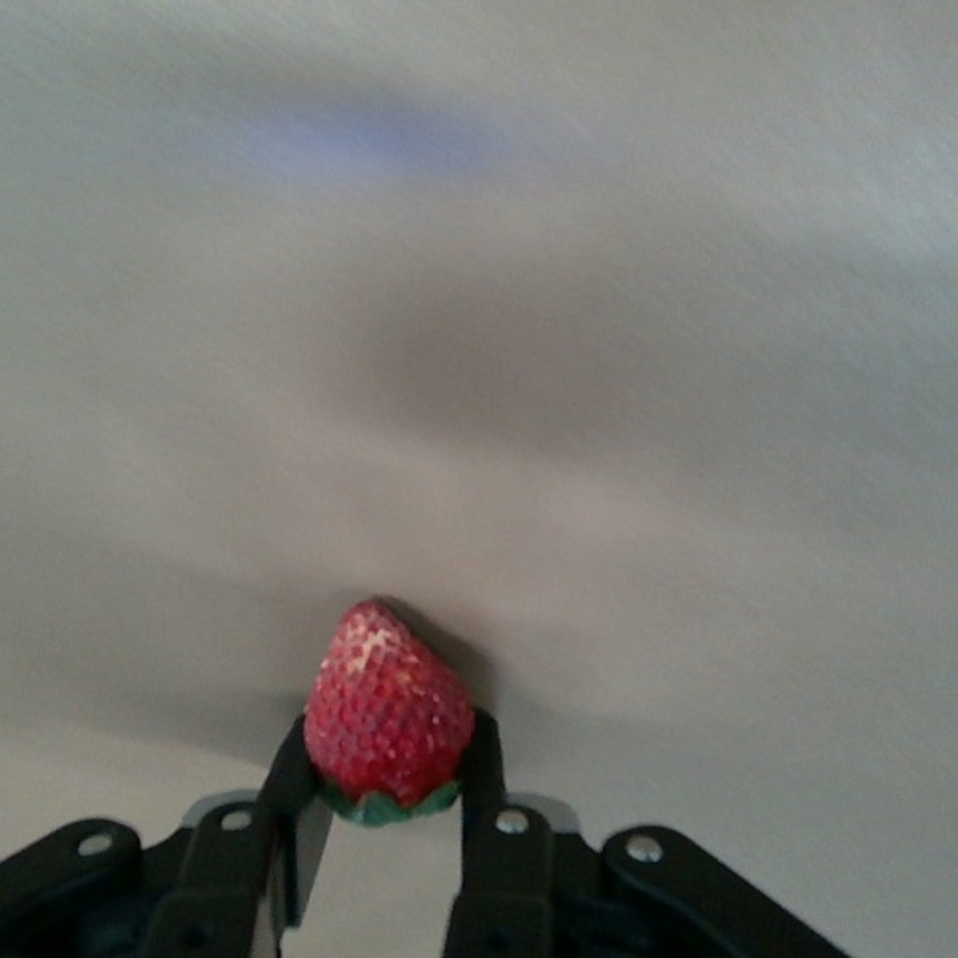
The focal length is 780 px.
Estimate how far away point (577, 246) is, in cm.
12.0
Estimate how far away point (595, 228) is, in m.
0.119
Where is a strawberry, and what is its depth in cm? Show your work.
Pixel: (390, 719)
Edge pixels: (362, 820), (412, 635)
Apparent size = sqrt((412 - 362)^2 + (820 - 635)^2) = 192 px
True size: about 3.2 cm
Depth = focal length * true size / apparent size = 780 * 3.2 / 192 = 13.0 cm
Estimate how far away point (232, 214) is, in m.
0.122
